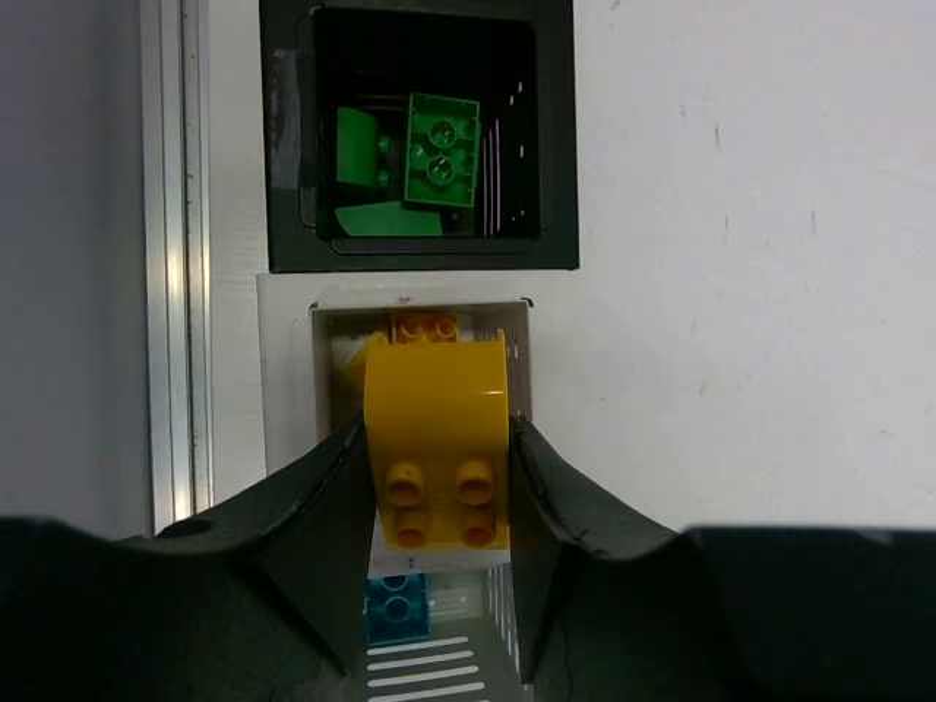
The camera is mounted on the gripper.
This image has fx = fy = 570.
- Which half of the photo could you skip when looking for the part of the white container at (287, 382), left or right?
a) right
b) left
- a) right
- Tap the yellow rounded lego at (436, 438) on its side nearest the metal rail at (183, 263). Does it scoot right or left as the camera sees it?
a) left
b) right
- b) right
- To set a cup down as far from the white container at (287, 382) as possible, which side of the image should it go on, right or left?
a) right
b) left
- a) right
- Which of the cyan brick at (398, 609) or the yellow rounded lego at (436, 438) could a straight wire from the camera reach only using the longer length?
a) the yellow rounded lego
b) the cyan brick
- b) the cyan brick
